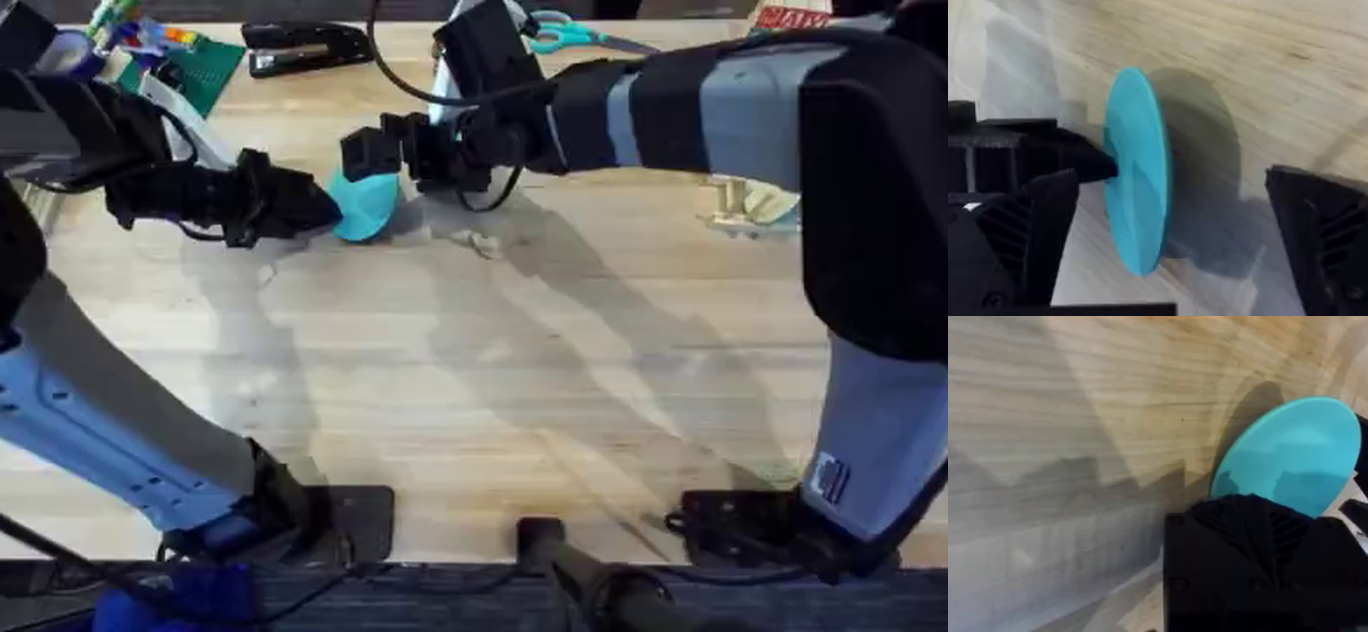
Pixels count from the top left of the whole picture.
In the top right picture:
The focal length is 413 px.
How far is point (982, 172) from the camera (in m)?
0.23
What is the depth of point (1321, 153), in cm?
19.4
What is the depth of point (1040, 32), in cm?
33.3
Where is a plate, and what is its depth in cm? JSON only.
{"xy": [1140, 171], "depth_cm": 23.1}
